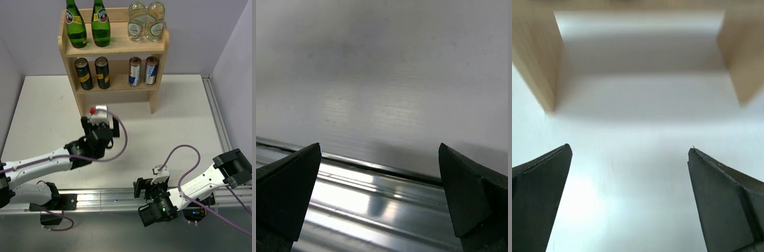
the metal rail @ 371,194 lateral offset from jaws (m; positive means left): +0.009
